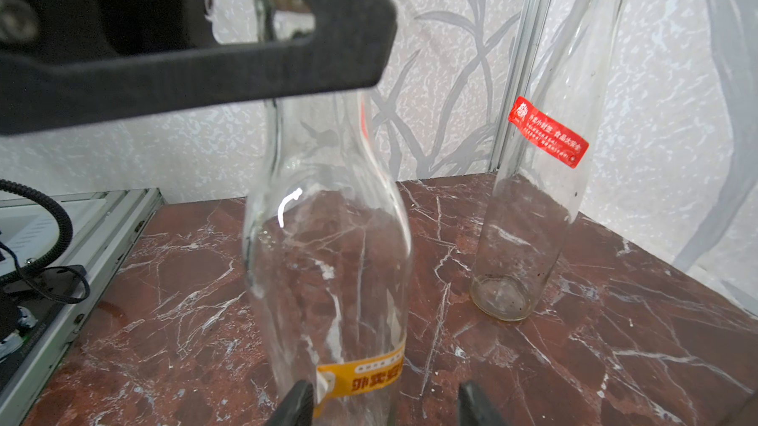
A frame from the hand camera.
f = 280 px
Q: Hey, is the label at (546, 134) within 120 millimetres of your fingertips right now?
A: No
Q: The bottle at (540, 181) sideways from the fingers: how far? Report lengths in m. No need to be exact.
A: Maybe 0.13 metres right.
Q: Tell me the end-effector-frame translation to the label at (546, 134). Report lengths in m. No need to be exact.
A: The gripper should go 0.12 metres right, 0.05 metres up and 0.17 metres forward.
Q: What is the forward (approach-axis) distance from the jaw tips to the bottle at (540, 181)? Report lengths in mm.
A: Estimated 165 millimetres.
